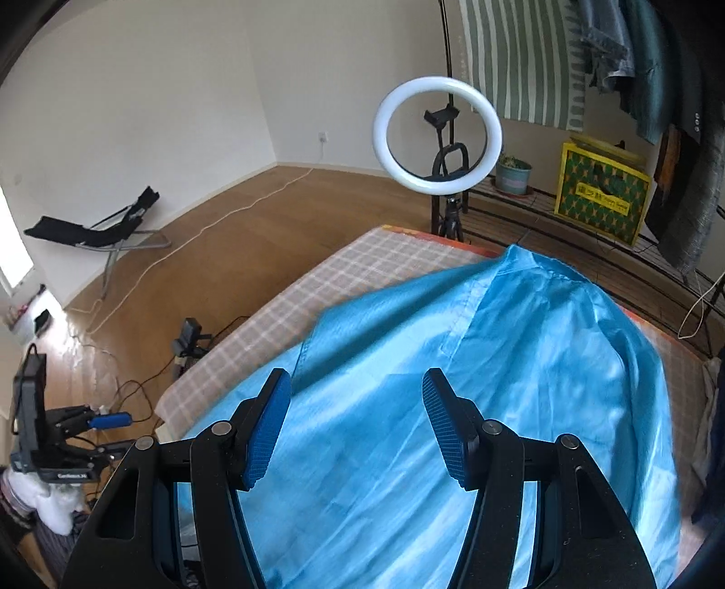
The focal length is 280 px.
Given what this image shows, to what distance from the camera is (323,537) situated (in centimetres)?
21.6

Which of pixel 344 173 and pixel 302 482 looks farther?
pixel 344 173

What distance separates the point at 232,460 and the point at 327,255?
3.957 feet

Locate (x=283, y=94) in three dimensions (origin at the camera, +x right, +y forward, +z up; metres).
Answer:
(-0.674, 1.974, 1.881)

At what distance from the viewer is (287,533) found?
0.726ft

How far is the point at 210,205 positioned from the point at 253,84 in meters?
1.347

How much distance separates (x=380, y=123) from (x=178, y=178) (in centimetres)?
239.2

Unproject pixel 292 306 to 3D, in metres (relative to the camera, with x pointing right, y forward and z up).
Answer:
(-0.126, 0.533, -0.011)

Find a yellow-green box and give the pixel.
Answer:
[603,190]

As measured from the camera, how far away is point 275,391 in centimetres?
9.6

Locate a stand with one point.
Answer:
(442, 135)

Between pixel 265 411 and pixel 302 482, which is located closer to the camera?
pixel 265 411

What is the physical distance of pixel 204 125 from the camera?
6.291ft

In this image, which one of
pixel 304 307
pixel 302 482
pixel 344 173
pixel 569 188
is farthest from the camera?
pixel 344 173

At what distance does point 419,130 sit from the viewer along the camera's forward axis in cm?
145.9

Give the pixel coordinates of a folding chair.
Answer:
(95, 227)

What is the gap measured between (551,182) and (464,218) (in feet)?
1.613

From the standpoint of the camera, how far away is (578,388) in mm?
276

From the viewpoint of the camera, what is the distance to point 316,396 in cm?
35.6

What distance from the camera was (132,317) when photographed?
113.1 centimetres
